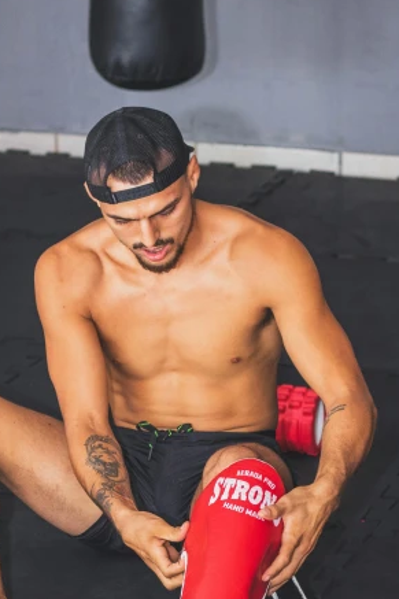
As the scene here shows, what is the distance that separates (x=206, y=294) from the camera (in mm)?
3207

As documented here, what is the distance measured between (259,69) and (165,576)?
4.61m

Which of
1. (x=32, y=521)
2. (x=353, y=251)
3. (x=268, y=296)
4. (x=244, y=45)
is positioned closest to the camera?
(x=268, y=296)

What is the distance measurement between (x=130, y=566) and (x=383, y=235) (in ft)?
9.85

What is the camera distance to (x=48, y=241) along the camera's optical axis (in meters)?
6.19

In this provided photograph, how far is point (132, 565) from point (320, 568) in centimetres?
43

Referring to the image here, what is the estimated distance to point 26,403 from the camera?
452cm

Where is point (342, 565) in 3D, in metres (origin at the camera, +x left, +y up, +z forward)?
(-0.33, -0.61, 3.53)

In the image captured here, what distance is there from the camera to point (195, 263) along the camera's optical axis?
3216 mm

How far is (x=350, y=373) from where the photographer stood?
3099mm

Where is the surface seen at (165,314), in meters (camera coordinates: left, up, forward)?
(0.07, -0.03, 3.24)

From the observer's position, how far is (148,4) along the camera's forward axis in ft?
16.3

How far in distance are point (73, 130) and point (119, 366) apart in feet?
14.1

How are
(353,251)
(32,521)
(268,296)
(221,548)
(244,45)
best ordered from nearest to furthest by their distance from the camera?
(221,548) < (268,296) < (32,521) < (353,251) < (244,45)

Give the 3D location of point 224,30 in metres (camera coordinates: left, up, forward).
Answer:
(-0.11, 1.23, 7.12)

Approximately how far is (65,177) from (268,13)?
3.89ft

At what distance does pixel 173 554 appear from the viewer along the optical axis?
2847 mm

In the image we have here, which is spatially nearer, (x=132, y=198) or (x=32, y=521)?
(x=132, y=198)

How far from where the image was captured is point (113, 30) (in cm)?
503

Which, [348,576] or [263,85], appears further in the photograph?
[263,85]

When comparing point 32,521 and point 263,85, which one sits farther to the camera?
point 263,85

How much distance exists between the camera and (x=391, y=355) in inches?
194

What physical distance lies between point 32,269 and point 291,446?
200 centimetres
